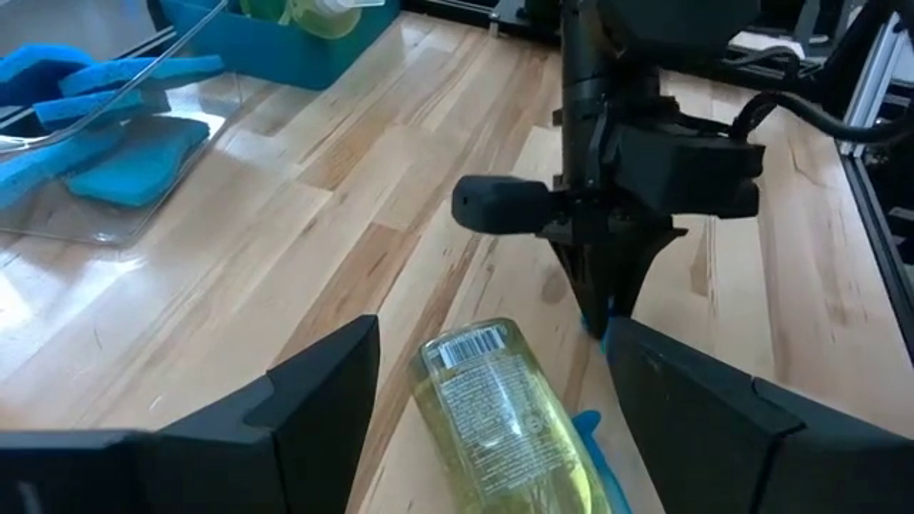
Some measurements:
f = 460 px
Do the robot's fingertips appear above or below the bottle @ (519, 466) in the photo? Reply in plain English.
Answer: The robot's fingertips appear above the bottle @ (519, 466) in the photo.
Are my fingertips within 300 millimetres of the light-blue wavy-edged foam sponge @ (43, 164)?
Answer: Nope.
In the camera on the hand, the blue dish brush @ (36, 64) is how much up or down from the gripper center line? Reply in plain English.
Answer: Jog 75 millimetres up.
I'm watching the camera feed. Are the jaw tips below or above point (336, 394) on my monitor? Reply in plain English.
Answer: The jaw tips appear above point (336, 394) in the photo.
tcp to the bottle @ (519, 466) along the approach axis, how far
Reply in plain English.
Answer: That'd be 62 millimetres.
